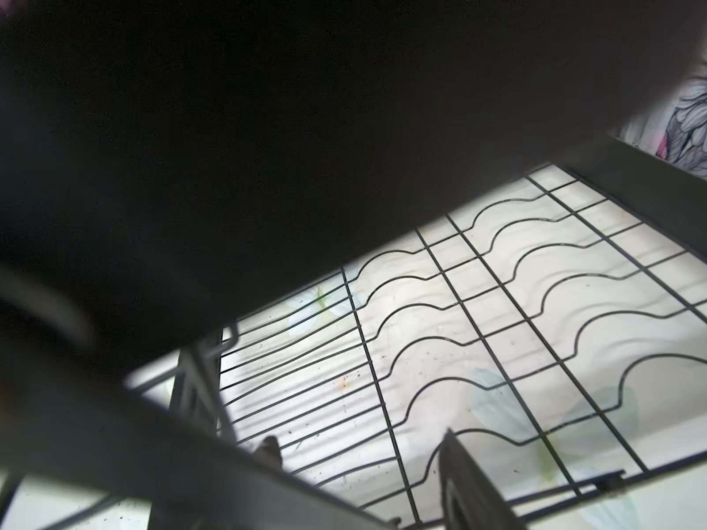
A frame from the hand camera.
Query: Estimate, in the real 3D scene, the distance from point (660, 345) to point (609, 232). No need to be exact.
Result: Around 11 cm, point to point.
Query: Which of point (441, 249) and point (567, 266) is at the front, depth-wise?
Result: Going with point (567, 266).
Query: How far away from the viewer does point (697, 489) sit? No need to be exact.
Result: Around 16 cm.
